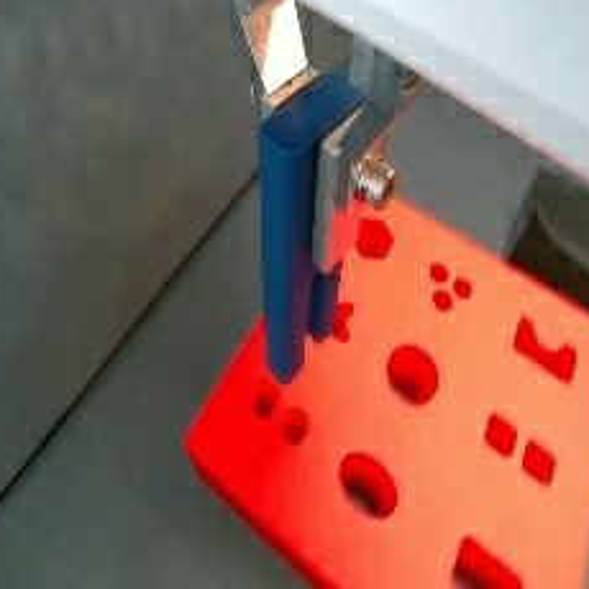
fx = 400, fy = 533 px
(1) Need depth of the red block located at [439, 477] from the camera. Measure in mm. Just the number.
Solution: 248
(2) Find the slim blue two-pronged peg. Give the pixel, then the depth in mm.
Solution: [288, 231], 125 mm
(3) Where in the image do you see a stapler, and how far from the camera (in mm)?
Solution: no stapler visible
